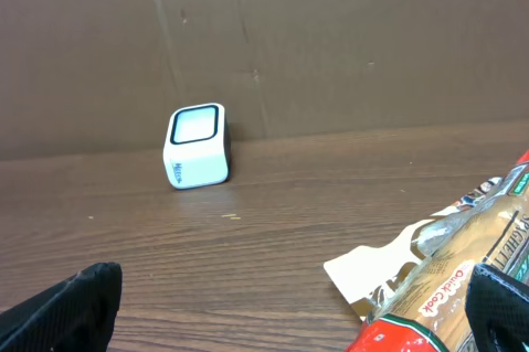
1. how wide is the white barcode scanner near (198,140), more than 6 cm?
yep
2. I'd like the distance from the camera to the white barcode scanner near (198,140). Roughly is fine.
53 cm
